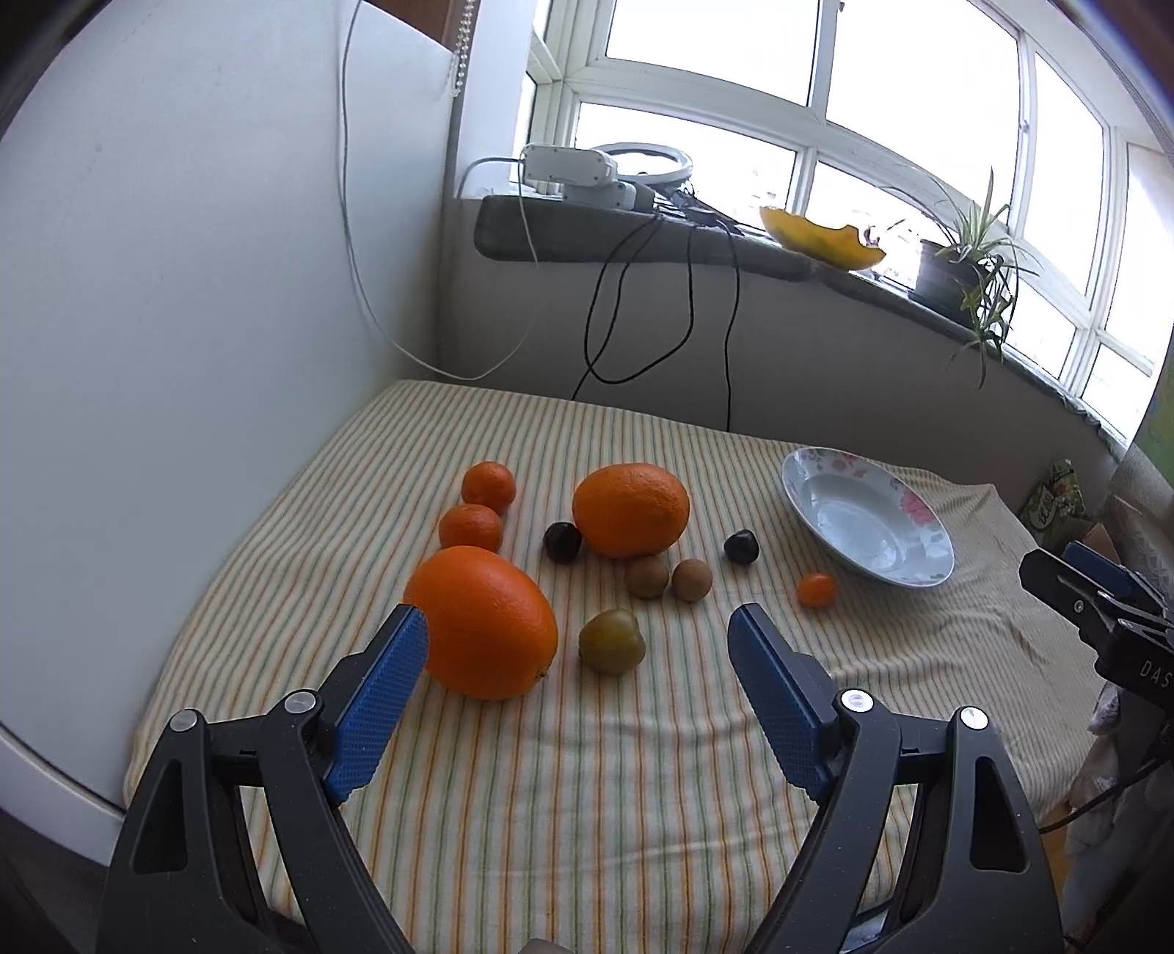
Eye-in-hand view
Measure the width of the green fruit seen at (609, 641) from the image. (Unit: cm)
3.2

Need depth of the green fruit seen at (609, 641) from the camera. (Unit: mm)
210

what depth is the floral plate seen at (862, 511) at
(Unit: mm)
361

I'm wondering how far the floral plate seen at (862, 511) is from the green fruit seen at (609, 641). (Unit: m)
0.295

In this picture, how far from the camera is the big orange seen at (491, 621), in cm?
17.5

